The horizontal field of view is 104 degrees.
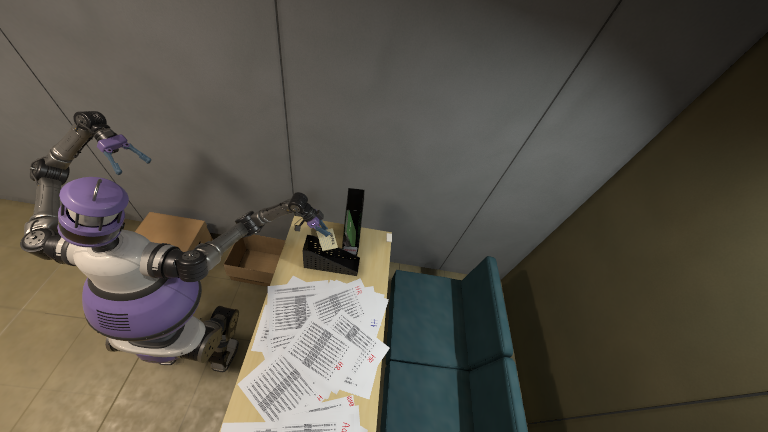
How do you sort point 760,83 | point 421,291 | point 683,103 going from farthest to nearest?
point 421,291, point 683,103, point 760,83

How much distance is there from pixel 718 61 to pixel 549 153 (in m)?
0.657

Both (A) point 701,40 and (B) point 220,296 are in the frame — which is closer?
(A) point 701,40

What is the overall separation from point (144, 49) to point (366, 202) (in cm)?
132.4

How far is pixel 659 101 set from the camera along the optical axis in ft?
4.311

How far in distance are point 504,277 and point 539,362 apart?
762 millimetres

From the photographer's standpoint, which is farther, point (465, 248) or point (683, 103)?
point (465, 248)

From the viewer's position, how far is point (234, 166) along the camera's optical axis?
183.5cm

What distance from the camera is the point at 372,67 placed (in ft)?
4.267

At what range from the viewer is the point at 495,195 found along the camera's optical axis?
1.846 metres

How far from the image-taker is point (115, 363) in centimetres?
180.7

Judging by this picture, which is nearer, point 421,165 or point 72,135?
point 72,135

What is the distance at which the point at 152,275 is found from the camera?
1091mm

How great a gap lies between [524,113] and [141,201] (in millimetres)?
2584

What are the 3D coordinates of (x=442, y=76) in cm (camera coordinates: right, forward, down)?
(25.5, 130.6, -60.8)

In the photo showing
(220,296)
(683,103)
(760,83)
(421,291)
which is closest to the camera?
(760,83)

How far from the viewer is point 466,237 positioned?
2.209m

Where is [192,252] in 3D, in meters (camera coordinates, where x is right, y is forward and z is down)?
(-0.716, 1.121, 0.137)

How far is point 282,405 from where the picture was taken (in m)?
1.209

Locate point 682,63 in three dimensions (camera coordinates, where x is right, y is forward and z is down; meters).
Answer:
(1.185, 1.189, -0.605)

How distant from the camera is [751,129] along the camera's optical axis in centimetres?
108.4

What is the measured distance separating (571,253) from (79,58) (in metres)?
2.781

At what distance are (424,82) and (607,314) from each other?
1478 mm
